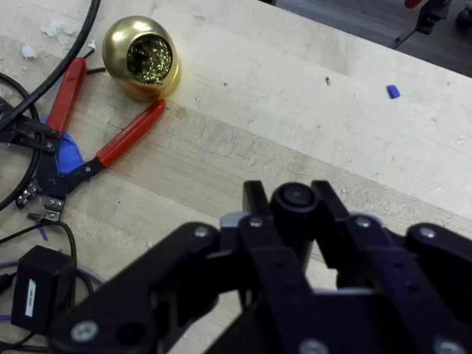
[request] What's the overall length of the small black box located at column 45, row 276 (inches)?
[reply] ~2.9 inches.
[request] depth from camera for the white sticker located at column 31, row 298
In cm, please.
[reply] ~32.8 centimeters.
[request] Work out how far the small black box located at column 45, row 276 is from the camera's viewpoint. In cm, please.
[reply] ~32.2 centimeters.
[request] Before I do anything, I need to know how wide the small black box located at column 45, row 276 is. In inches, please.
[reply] ~2.1 inches.
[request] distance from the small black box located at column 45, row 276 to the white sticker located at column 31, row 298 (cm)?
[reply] ~2.7 centimeters.
